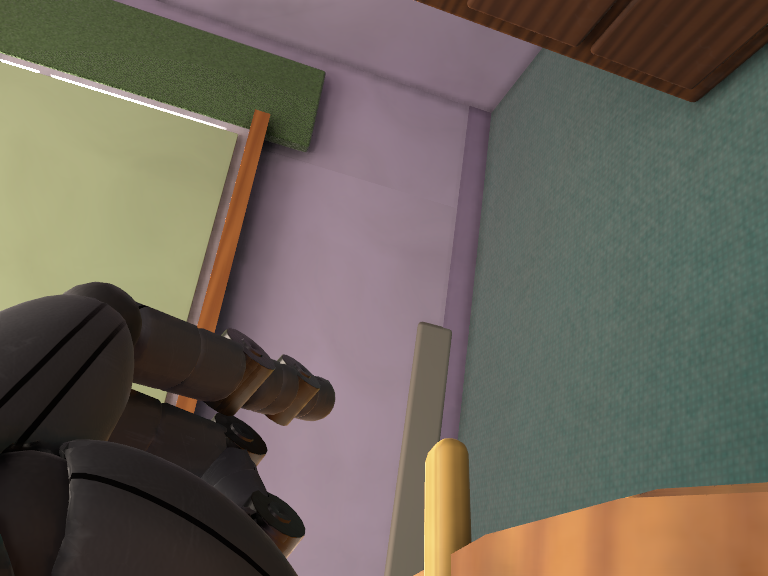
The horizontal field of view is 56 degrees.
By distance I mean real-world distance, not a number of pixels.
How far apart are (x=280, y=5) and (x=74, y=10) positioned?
2.127 ft

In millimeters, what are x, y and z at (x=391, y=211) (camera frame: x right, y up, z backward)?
(26, 261, -2484)

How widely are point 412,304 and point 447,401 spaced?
1.096 feet

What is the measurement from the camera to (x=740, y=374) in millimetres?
1184

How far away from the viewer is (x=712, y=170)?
1390 millimetres

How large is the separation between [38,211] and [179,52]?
27.96 inches

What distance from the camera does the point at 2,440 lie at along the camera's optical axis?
0.075 metres

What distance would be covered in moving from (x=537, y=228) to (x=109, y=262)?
3.991 feet

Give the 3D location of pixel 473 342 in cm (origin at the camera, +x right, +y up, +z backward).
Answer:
(28.8, -17.5, -234.3)

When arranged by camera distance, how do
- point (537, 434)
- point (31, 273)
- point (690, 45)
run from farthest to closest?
1. point (31, 273)
2. point (537, 434)
3. point (690, 45)

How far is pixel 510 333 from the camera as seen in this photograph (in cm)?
208.7

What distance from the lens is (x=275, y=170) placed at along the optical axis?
2.400m

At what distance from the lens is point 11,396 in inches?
3.17

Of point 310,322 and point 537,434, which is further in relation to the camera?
point 310,322

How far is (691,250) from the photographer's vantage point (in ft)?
4.557

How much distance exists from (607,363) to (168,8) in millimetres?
1896

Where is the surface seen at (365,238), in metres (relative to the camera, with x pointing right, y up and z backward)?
(-0.061, 0.164, -2.415)

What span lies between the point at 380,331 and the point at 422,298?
19.4 centimetres

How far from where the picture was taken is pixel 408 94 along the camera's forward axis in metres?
2.685

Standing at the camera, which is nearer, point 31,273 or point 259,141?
point 31,273

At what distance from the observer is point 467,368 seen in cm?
233.5

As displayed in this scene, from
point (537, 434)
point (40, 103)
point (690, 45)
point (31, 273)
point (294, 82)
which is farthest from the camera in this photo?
point (294, 82)
